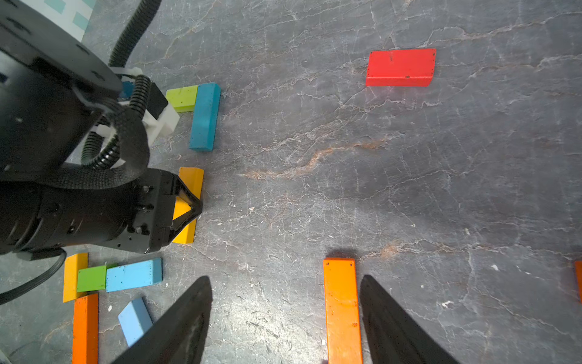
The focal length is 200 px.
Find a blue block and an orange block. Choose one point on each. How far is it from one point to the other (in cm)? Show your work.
Blue block: at (138, 274), depth ≈ 26.6 cm
Orange block: at (85, 316), depth ≈ 28.4 cm
Difference in the image plane ≈ 10.7 cm
Depth difference = 28.4 − 26.6 = 1.8 cm
Total distance = √(difference in the image plane² + depth difference²) = √(10.7² + 1.8²) = 10.9 cm
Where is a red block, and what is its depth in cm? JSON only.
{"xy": [405, 67], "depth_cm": 20.5}
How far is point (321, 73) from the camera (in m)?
0.250
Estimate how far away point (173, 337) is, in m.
0.066
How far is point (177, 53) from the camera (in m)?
0.345
